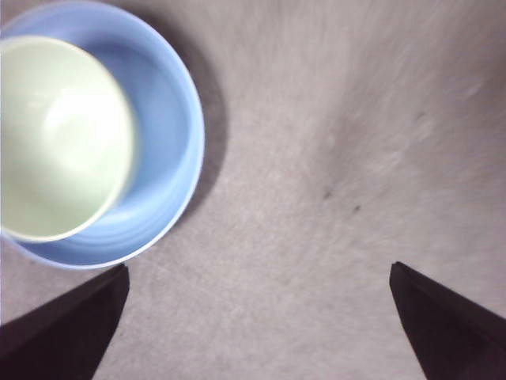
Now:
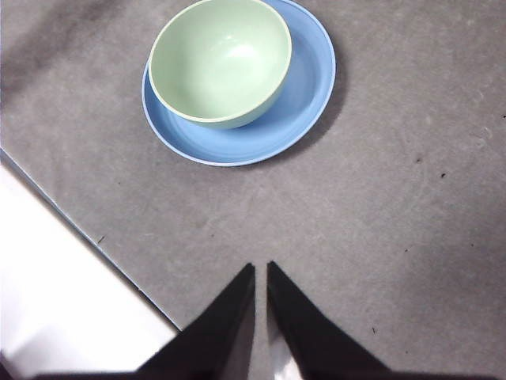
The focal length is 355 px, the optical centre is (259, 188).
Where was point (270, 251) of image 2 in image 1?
[189, 338]
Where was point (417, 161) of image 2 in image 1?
[326, 196]
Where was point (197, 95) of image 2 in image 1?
[41, 170]
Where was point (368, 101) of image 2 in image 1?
[256, 127]
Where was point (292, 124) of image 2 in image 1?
[172, 181]
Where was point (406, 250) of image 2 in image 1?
[331, 305]
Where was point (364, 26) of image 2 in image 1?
[227, 12]
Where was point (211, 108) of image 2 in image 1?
[65, 184]
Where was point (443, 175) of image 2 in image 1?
[357, 208]
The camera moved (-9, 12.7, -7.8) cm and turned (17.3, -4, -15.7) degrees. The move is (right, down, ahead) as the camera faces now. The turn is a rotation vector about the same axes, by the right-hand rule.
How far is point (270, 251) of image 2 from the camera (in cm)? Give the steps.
In image 1: (189, 338)
Lens distortion: small
Without the rotation = (189, 338) rotated by (-17.3, 4, 15.7) degrees = (143, 454)
Shift in y = 454 - 251 = 203 px
Pixels from centre = 454 - 188 = 266 px
Depth = (focal length * move down - pixels from centre * move ahead) / shift = (355 * 12.7 - 266 * (-7.8)) / 203 = (4508.5 - (-2074.8)) / 203 = 6583.3 / 203 = 32.4 cm
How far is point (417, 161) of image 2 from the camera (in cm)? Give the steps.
In image 1: (326, 196)
Lens distortion: small
Without the rotation = (326, 196) rotated by (-17.3, 4, 15.7) degrees = (337, 331)
Shift in y = 331 - 161 = 170 px
Pixels from centre = 331 - 188 = 143 px
Depth = (focal length * move down - pixels from centre * move ahead) / shift = (355 * 12.7 - 143 * (-7.8)) / 170 = (4508.5 - (-1115.4)) / 170 = 5623.9 / 170 = 33.1 cm
